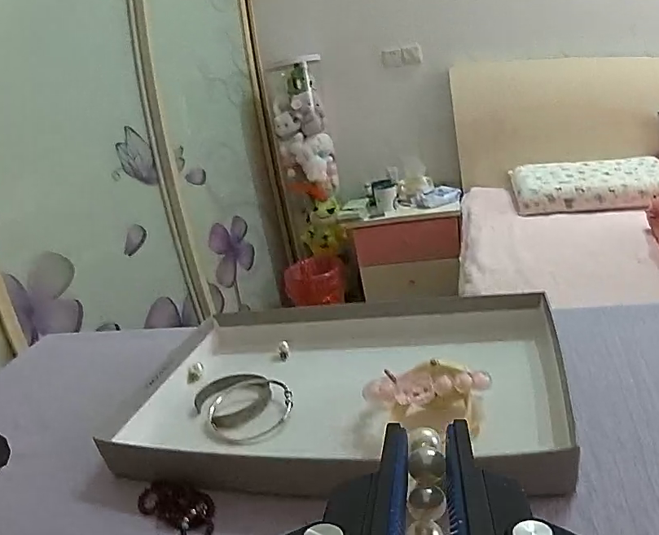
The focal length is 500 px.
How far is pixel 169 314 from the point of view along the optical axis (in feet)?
5.363

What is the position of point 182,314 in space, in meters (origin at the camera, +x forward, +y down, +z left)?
(1.706, 0.155, 0.517)

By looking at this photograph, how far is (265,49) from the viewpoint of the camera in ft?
7.521

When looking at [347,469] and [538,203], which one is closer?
[347,469]

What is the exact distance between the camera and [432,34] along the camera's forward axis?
2.063 m

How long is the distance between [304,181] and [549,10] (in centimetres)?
135.4

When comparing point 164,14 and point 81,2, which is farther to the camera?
point 164,14

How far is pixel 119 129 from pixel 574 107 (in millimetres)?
1788

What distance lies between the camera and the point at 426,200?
6.734 ft

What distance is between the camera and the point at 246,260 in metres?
2.134

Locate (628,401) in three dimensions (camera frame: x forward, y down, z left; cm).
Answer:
(29.1, 9.0, -20.2)

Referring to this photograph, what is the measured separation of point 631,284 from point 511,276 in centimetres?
32.7

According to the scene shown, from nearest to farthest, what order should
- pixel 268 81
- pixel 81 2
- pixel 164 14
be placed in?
pixel 81 2 → pixel 164 14 → pixel 268 81

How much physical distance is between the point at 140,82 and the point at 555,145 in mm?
1680

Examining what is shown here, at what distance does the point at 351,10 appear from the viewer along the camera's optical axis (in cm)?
212.6

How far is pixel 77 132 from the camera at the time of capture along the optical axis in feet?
4.168

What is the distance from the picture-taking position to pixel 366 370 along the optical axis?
1.340ft

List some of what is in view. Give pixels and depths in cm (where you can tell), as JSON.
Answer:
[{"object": "dark red bead bracelet", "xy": [180, 508]}, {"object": "bed", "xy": [564, 252], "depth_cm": 134.3}, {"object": "white pearl bracelet", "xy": [426, 516]}]
